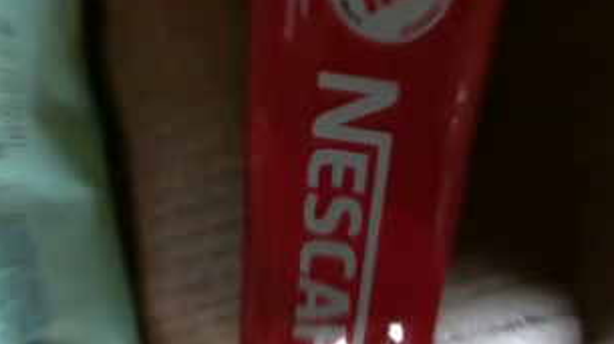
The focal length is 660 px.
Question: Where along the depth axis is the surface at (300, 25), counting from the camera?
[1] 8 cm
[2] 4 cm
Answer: 1

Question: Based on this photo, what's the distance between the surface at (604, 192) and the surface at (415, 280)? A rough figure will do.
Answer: 3 cm.

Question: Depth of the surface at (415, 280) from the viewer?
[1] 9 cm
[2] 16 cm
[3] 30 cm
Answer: 1

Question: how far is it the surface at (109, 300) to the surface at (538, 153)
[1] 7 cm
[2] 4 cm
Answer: 1

